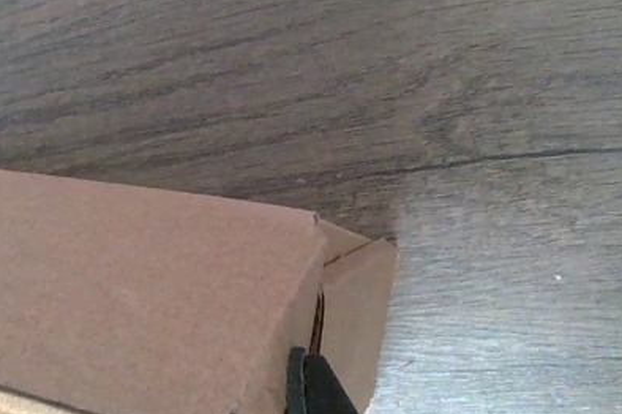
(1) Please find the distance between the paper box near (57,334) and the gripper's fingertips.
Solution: 36 millimeters
